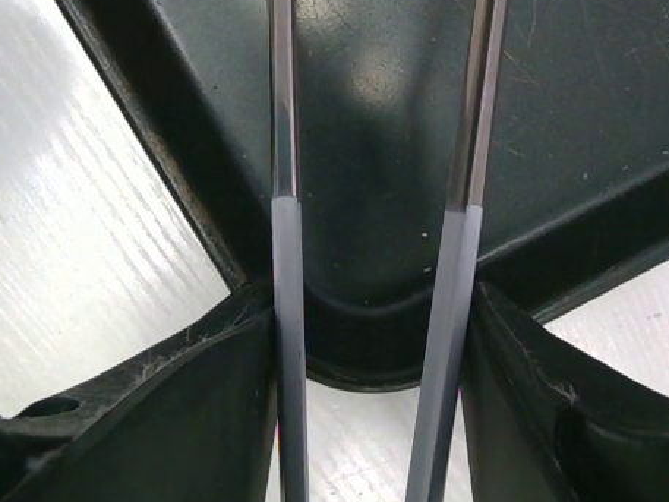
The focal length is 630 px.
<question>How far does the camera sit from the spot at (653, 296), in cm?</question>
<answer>20.0 centimetres</answer>
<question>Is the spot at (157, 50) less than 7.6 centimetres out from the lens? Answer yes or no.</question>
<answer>no</answer>
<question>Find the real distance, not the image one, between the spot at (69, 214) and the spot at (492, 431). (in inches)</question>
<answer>5.3 inches</answer>
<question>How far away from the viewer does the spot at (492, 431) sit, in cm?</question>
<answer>10.3 centimetres</answer>
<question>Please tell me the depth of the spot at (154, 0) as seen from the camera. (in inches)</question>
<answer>6.5 inches</answer>
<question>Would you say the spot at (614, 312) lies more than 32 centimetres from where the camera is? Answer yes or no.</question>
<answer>no</answer>
